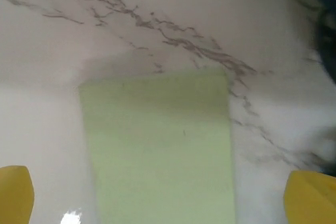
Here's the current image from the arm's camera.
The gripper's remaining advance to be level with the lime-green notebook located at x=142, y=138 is 0.029 m.
